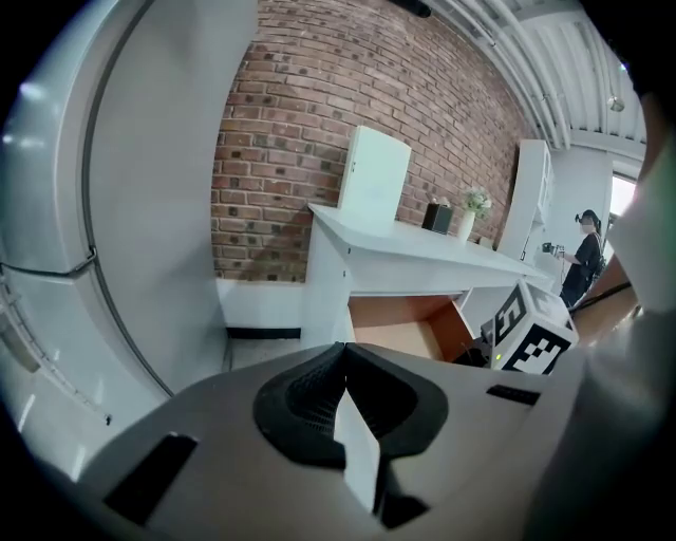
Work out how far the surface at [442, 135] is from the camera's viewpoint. ~64.2 cm
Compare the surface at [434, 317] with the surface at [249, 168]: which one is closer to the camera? The surface at [434, 317]
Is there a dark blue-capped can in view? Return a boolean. False
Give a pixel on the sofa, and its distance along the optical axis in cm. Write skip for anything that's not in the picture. skip
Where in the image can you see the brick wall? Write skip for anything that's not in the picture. [307, 138]
